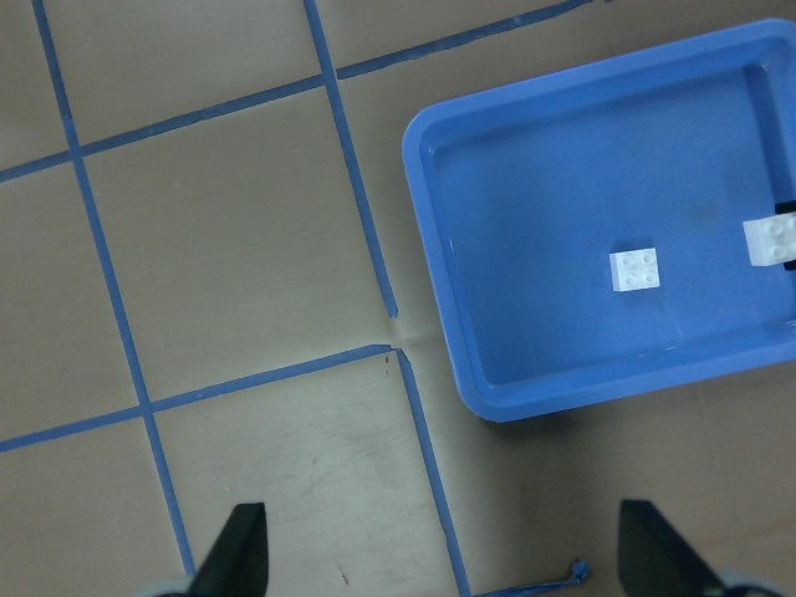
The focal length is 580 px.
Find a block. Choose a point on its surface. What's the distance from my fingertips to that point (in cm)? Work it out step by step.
Where the fingertips would meet: at (445, 507), depth: about 16.0 cm
Block: at (634, 268), depth: about 47.0 cm
Ahead = object depth - fingertip depth = 47.0 - 16.0 = 31.0 cm
Right of the fingertips: about 17.7 cm
Down from the fingertips: about -8.3 cm
Distance = sqrt(ahead^2 + right^2 + down^2) = sqrt(31.0^2 + 17.7^2 + (-8.3)^2) = 36.6 cm
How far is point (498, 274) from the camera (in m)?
0.499
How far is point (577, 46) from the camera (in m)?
0.488
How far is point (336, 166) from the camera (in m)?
0.506
